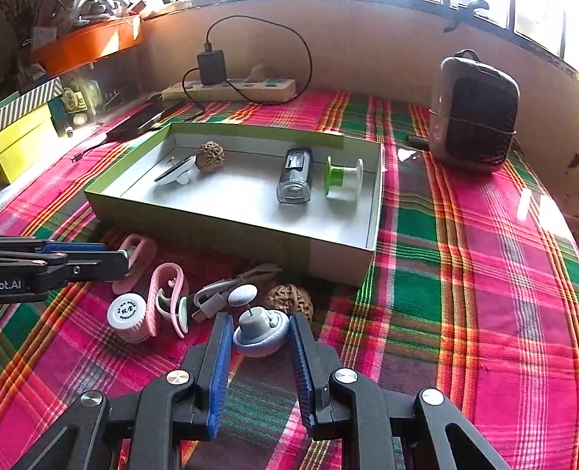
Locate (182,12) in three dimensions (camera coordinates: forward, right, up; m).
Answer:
(0.462, -0.216, 0.497)

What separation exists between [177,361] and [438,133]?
0.34 meters

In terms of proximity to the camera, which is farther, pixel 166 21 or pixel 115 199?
pixel 166 21

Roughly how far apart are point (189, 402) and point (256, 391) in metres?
0.08

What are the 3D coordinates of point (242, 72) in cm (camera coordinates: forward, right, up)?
(54.2, -9.1, 34.9)

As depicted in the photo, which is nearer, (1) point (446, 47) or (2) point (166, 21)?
(1) point (446, 47)

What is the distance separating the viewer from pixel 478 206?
25.4cm

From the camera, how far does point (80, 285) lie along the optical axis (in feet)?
0.59

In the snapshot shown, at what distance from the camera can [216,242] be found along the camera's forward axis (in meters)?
0.19

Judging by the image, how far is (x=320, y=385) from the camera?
0.07 metres

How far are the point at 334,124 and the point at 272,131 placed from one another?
0.14m

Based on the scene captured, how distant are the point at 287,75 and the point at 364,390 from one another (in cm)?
58.6

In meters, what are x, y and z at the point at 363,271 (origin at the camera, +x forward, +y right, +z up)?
(0.171, 0.045, -0.022)

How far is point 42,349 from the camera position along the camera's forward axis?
0.14m

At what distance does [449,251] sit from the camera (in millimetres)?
206

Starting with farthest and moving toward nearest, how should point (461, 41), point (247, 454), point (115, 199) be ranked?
point (461, 41) → point (115, 199) → point (247, 454)

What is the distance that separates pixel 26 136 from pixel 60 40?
21.0 centimetres

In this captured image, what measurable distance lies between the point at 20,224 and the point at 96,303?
208 millimetres

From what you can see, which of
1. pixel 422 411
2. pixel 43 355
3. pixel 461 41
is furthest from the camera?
pixel 461 41

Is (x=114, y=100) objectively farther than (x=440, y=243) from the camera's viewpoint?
Yes

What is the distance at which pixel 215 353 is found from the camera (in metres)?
0.09

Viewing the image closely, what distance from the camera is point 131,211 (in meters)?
0.20

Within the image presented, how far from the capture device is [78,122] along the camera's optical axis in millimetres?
470
